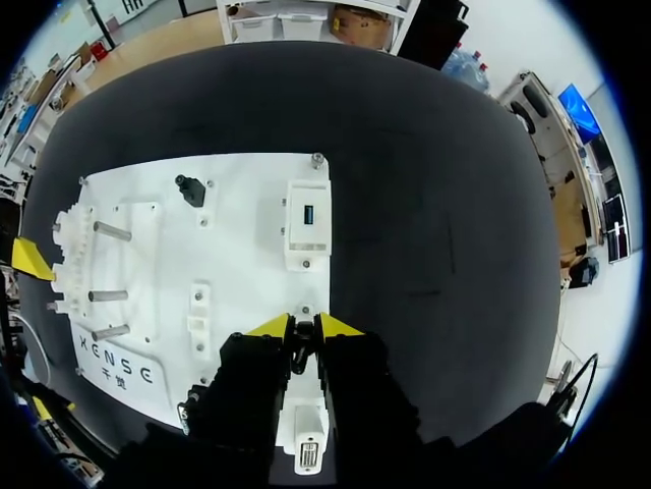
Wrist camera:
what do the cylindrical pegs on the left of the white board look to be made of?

Shiny metal

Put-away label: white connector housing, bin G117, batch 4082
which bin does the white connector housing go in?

Bin G117

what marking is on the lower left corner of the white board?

It has KENSE in dark spaced-out letters with Chinese characters below.

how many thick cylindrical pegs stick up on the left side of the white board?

Three

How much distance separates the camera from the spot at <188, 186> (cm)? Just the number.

11.3

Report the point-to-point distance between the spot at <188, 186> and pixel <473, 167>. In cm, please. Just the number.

26.6

